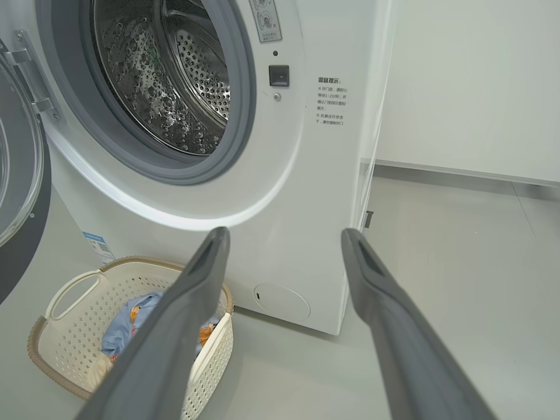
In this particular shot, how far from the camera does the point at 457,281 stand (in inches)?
24.72

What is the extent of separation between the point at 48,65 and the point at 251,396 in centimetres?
56.4

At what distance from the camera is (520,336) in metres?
0.521

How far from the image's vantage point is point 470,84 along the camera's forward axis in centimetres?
72.0

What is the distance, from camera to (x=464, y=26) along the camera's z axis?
656mm

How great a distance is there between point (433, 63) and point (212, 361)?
813mm

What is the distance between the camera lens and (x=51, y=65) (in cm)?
36.2

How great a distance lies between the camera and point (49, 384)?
476 mm

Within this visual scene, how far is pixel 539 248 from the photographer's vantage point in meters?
0.695

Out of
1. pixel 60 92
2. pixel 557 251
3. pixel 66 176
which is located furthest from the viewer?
pixel 557 251

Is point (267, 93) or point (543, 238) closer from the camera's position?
point (267, 93)

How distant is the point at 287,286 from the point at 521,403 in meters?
0.402

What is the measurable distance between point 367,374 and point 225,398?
0.769ft

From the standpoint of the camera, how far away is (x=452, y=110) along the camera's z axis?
2.505 ft

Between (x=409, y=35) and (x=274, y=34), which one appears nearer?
(x=274, y=34)

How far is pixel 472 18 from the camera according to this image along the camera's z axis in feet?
2.114

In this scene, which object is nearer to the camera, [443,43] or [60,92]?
[60,92]

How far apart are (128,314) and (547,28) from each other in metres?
1.040

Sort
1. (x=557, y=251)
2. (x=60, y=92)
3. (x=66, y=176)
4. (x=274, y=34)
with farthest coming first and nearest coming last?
1. (x=557, y=251)
2. (x=66, y=176)
3. (x=60, y=92)
4. (x=274, y=34)

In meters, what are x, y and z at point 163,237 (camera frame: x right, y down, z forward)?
(-0.205, 0.047, 0.500)

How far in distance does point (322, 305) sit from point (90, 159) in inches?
17.60

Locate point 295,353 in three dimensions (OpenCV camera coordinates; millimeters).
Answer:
(27, 255, 512)

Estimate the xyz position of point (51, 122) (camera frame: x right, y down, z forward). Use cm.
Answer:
(-35.4, -13.6, 42.8)
